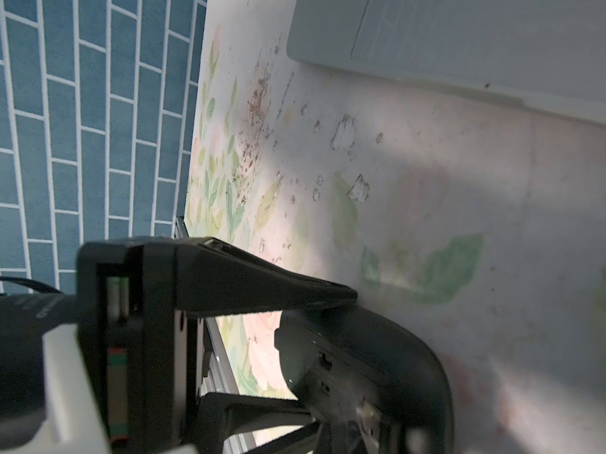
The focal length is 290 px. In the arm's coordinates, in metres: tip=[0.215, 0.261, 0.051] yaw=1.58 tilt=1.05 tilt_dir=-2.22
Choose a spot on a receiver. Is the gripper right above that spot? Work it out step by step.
Receiver: at (366, 414)
Where the gripper would land: (379, 418)
Error right in the picture: about -0.007 m
Error up in the picture: about -0.001 m
Picture right, in the arm's axes = (cos(yaw), sin(yaw)) = (cos(1.58), sin(1.58)) = (-0.009, 1.000)
Picture up, in the arm's axes = (-sin(yaw), cos(yaw)) = (-1.000, -0.009)
Move = error right * picture right + error up * picture up = -0.007 * (-0.009, 1.000) + (-0.001) * (-1.000, -0.009) = (0.001, -0.007) m
Target = tip + move = (0.215, 0.261) + (0.001, -0.007) = (0.216, 0.254) m
Length of the move = sqrt(0.001^2 + (-0.007)^2) = 0.007 m
Lined up (within 0.02 m)? 0.007 < 0.02, so yes
